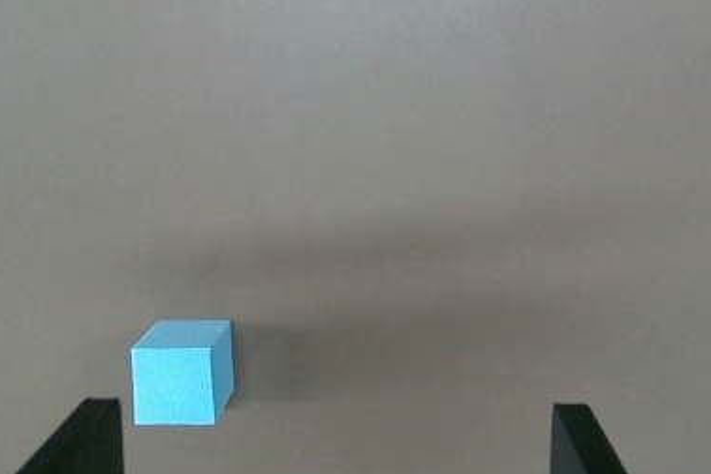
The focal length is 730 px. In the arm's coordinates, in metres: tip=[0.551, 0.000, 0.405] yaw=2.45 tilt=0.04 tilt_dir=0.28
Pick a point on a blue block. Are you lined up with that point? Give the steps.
Blue block: pixel (181, 360)
Spot straight below the gripper: (386, 156)
Gap right in the picture: about -0.150 m
Gap up in the picture: about -0.137 m
Picture right, in the arm's axes = (cos(yaw), sin(yaw)) = (cos(2.45), sin(2.45)) = (-0.770, 0.638)
Picture up, in the arm's axes = (-sin(yaw), cos(yaw)) = (-0.638, -0.770)
Move = gap right * picture right + gap up * picture up = -0.150 * (-0.770, 0.638) + (-0.137) * (-0.638, -0.770) = (0.203, 0.010) m
New position = tip + move = (0.551, 0.000) + (0.203, 0.010) = (0.754, 0.010) m
Length of the move = sqrt(0.203^2 + 0.010^2) = 0.203 m
Lined up (within 0.02 m)? 0.203 >= 0.02, so no
